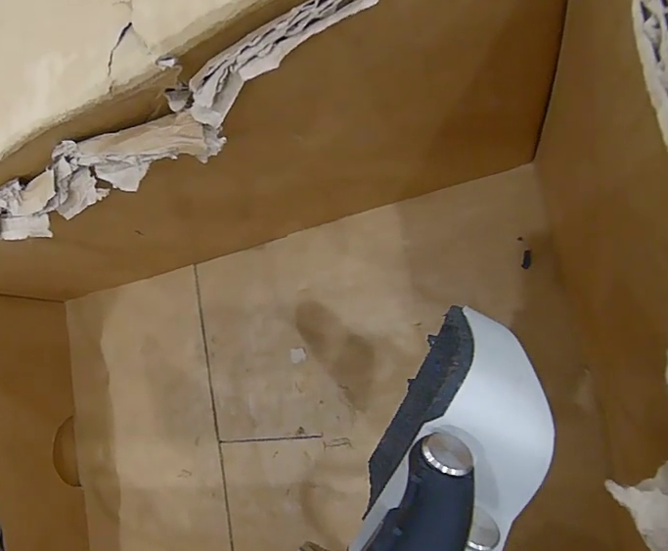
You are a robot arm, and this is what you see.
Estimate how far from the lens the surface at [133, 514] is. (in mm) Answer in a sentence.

The surface at [133, 514] lies at roughly 276 mm from the camera.

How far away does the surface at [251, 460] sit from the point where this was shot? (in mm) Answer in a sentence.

Along the camera's viewing axis, the surface at [251, 460] is 260 mm out.

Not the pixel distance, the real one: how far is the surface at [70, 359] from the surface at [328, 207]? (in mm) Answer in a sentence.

distance from the surface at [70, 359] to the surface at [328, 207] is roughly 218 mm

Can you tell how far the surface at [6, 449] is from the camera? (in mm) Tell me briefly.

The surface at [6, 449] sits 246 mm from the camera.

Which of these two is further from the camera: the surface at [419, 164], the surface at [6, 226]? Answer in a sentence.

Comparing the surface at [6, 226] and the surface at [419, 164], the more distant object is the surface at [419, 164].

